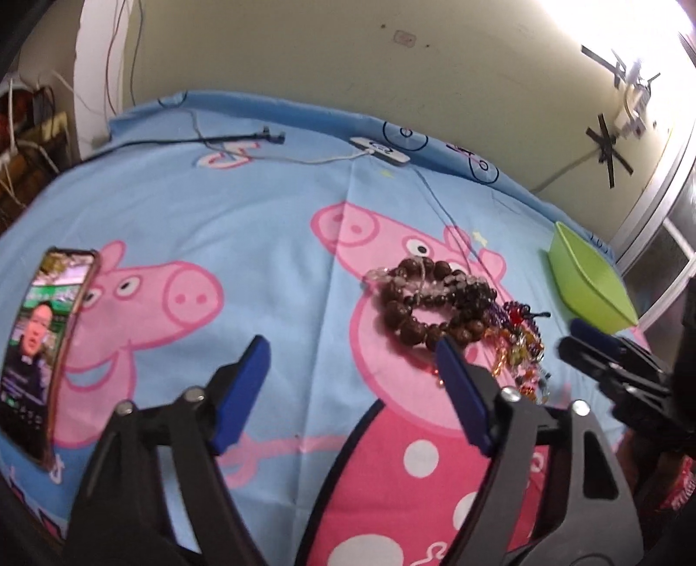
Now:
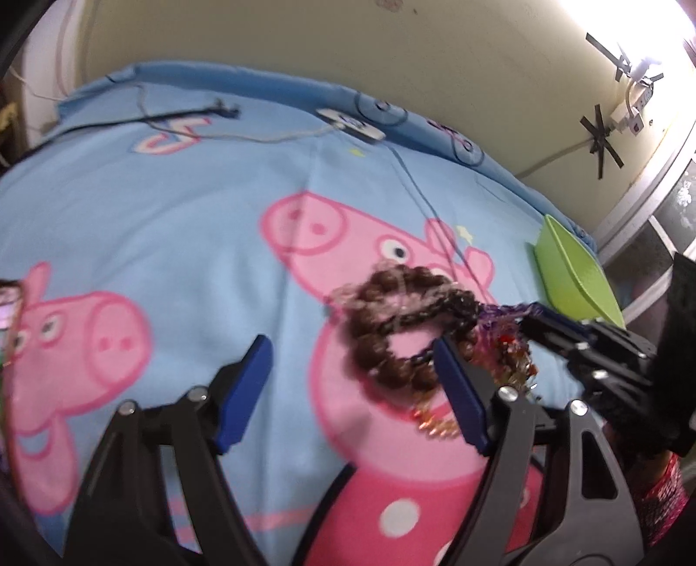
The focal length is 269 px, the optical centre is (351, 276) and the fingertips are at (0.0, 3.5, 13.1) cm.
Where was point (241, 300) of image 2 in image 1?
[297, 274]
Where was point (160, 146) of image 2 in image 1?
[220, 163]
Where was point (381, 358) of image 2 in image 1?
[406, 318]
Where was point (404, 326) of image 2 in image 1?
[426, 303]
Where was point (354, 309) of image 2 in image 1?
[384, 283]
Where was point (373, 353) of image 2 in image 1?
[399, 314]
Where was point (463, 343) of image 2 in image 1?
[476, 322]
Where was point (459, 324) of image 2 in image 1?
[473, 306]
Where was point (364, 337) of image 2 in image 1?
[392, 302]
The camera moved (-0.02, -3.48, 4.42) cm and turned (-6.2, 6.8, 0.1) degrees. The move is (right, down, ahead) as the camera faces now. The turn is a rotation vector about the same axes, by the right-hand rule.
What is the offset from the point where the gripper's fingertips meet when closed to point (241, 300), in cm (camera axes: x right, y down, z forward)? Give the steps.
Same point in image 1: (297, 274)
Lens distortion: small
Corrected for the turn = (297, 274) rotated by (6.2, -6.8, -0.1) degrees = (262, 244)
Parallax in y = 244 - 300 = -56 px
Pixels from centre = 244 - 276 = -32 px
Depth = (focal length · move down - pixels from centre · move ahead) / parallax = (269 · (-3.48) - (-32) · 4.42) / (-56) = (-936.12 - (-141.44)) / (-56) = -794.68 / (-56) = 14.2 cm
Right of the camera ≈ -6.2 cm
Down from the camera ≈ 1.4 cm
Offset = (right, down, depth) - fingertips = (-6.2, 1.4, 14.2) - (0.0, 3.5, 13.1) = (-6.2, -2.1, 1.1) cm
Between the fingers? no
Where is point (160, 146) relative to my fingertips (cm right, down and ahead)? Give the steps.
Same point in image 1: (220, 163)
Lens distortion: too large to triangulate
Depth ≈ 18.6 cm
Right of the camera ≈ -18.2 cm
Down from the camera ≈ -12.3 cm
Offset = (right, down, depth) - fingertips = (-18.2, -12.3, 18.6) - (0.0, 3.5, 13.1) = (-18.2, -15.8, 5.5) cm
Between the fingers? no
